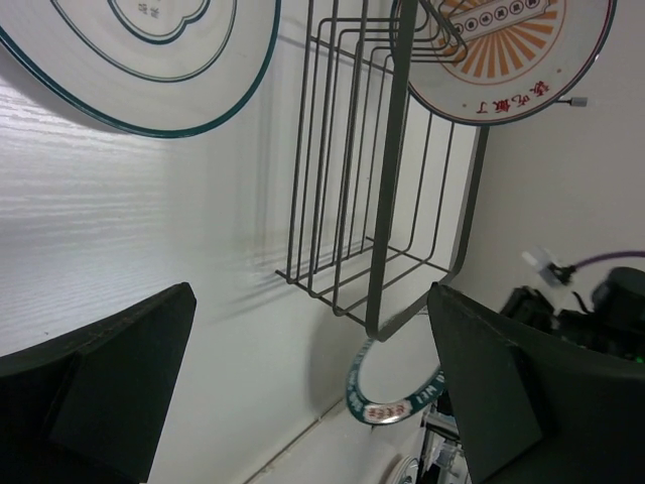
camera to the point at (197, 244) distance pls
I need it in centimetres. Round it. 27
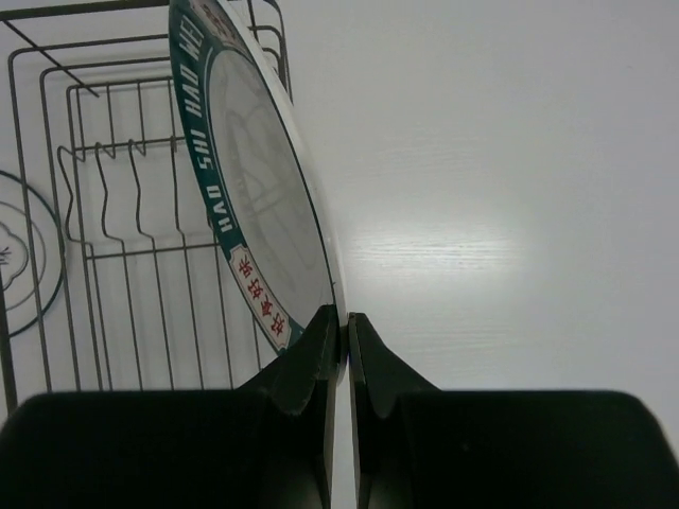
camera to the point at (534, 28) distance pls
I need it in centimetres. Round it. 45
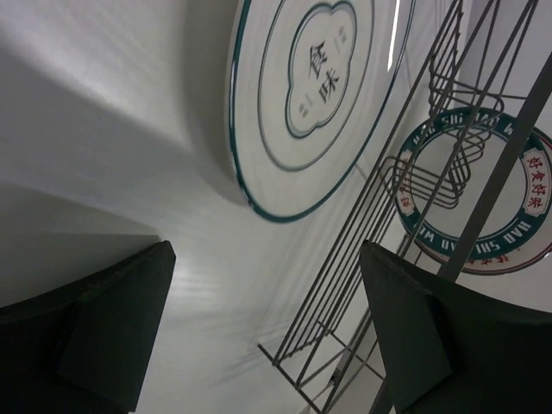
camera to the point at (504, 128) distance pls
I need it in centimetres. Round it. 39
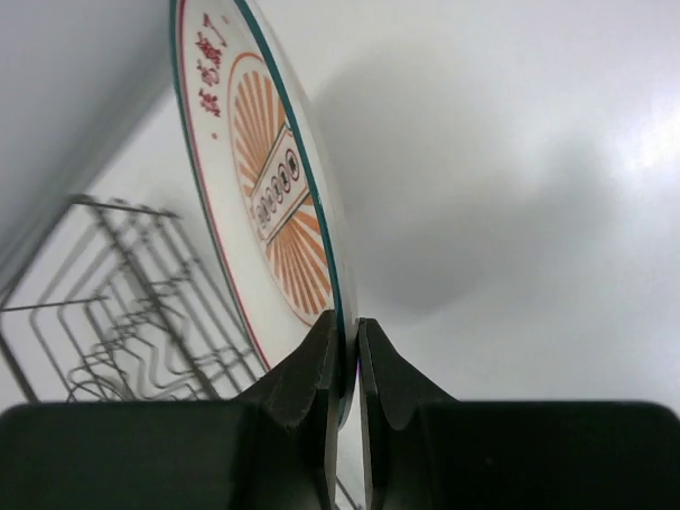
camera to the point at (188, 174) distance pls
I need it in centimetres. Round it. 46
